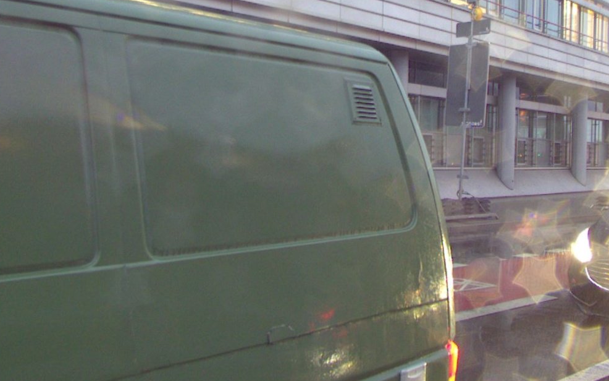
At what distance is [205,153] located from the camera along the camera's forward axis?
1.42 m

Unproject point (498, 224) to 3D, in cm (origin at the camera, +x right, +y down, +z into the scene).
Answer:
(476, 80, 1487)

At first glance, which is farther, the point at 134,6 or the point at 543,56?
the point at 543,56

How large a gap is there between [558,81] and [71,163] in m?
25.0

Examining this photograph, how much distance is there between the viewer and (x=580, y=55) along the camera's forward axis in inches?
903

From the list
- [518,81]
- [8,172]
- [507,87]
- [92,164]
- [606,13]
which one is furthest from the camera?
[606,13]

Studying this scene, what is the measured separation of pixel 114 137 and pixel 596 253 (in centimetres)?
495

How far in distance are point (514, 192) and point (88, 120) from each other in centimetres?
2104

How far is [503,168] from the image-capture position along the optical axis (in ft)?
69.2

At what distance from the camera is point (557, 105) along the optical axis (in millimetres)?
24196

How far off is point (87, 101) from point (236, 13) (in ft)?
2.01

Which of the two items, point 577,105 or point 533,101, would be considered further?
point 577,105

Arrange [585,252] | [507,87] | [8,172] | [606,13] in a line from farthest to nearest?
1. [606,13]
2. [507,87]
3. [585,252]
4. [8,172]

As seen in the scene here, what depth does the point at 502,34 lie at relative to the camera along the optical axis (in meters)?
19.1

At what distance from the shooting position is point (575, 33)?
23163mm

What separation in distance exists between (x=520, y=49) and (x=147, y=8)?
20.5 m

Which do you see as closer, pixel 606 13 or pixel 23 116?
pixel 23 116

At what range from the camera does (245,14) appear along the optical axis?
71.3 inches

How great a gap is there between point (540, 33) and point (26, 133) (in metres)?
22.0

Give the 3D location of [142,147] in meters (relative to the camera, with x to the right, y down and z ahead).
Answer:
(-0.34, -0.09, 1.32)

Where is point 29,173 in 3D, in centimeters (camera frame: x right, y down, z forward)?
(-58, -4, 132)

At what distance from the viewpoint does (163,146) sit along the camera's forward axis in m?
1.36

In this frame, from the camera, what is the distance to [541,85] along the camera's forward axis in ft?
77.8
